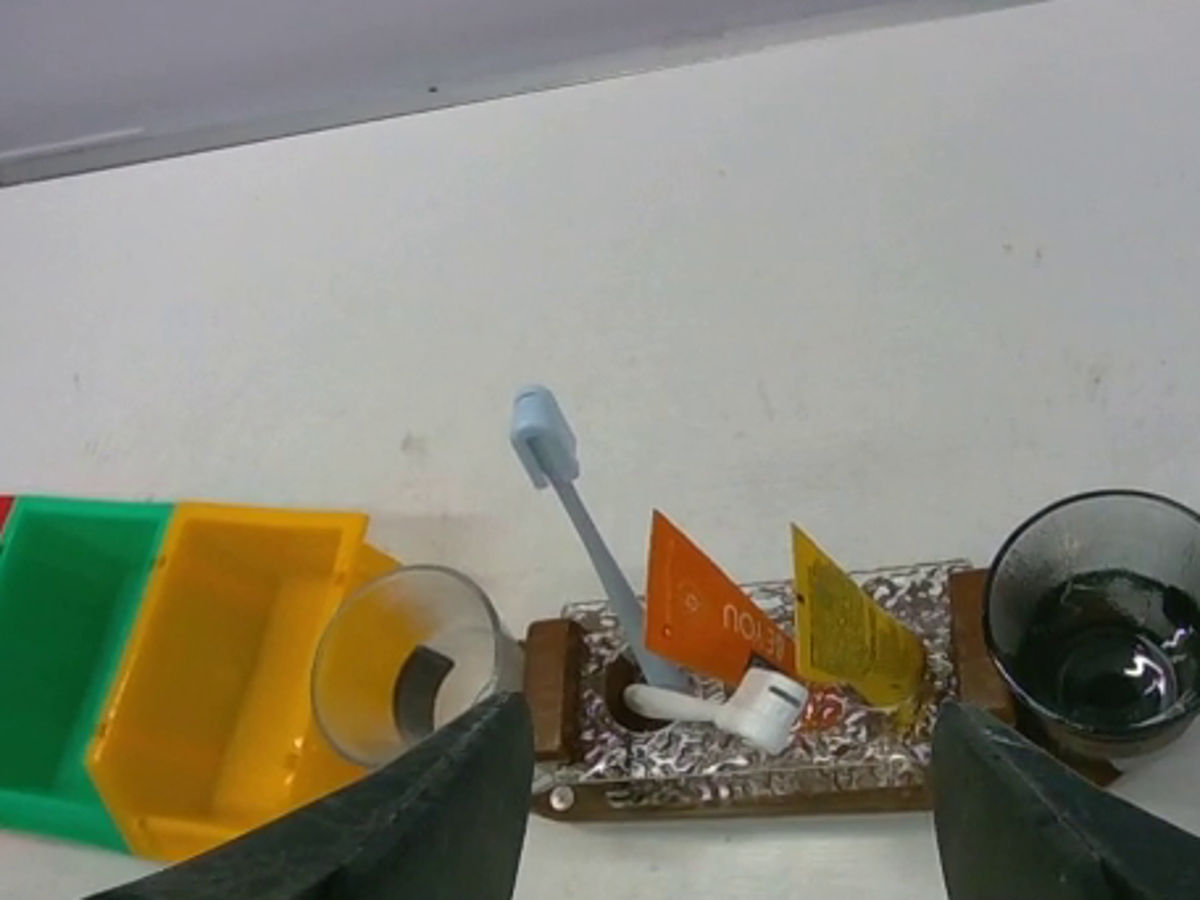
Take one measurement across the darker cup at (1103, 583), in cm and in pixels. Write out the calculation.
Physical span ≈ 8.2 cm
Endpoints: (1060, 501), (1181, 732)
Span in the image = sqrt((1181 - 1060)^2 + (732 - 501)^2) = 261 px
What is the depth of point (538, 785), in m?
0.42
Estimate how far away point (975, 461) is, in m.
0.50
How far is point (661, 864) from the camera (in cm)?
48.2
